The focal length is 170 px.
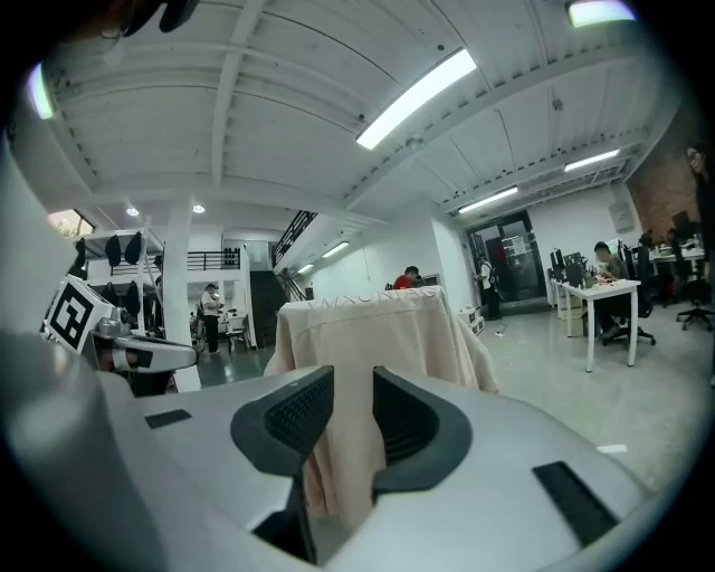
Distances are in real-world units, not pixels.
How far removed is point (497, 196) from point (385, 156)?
2149 millimetres

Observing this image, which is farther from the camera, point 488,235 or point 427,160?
point 488,235

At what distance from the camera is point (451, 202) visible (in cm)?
322.5

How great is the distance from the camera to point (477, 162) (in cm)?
204.2

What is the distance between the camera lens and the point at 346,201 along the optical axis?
2824mm

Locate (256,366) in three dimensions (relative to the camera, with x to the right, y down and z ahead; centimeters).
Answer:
(-157.9, 132.1, 229.9)

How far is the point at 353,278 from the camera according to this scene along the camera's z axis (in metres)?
4.743

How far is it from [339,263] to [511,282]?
5081mm

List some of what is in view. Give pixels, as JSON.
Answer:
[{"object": "garment", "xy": [380, 335]}]

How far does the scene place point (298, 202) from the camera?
2410 millimetres

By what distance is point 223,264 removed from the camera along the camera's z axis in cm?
606.5

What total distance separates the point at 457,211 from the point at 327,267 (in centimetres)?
428.1

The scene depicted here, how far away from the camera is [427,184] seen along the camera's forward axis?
8.836 ft

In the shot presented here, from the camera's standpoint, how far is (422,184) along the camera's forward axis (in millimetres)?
2689

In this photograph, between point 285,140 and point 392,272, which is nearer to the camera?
point 285,140

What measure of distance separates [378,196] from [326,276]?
3515 mm

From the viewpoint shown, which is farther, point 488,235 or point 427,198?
point 488,235

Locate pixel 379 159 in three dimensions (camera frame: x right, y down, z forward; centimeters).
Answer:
(32.8, -173.6, 201.5)
